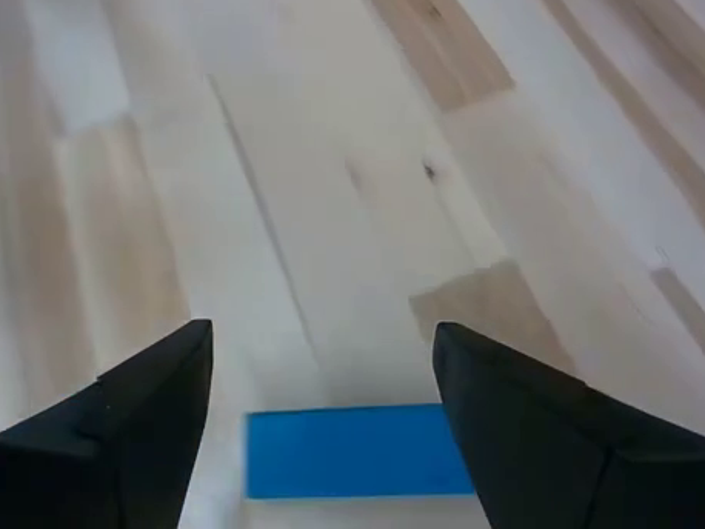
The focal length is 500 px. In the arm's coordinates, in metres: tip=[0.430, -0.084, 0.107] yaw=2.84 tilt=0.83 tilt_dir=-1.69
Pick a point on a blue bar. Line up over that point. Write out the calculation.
Blue bar: pixel (357, 451)
Spot straight below the gripper: (356, 407)
Offset right in the image ≈ -0.001 m
Offset up in the image ≈ -0.015 m
Image right, in the arm's axes = (cos(yaw), sin(yaw)) = (cos(2.84), sin(2.84)) = (-0.955, 0.297)
Image up, in the arm's axes = (-sin(yaw), cos(yaw)) = (-0.297, -0.955)
Move = offset right · image right + offset up · image up = -0.001 · (-0.955, 0.297) + (-0.015) · (-0.297, -0.955) = (0.005, 0.014) m
New position = tip + move = (0.430, -0.084) + (0.005, 0.014) = (0.435, -0.070) m
Distance to move = √(0.005² + 0.014²) = 0.015 m
Lined up to begin with (within 0.02 m)? 0.015 < 0.02, so yes
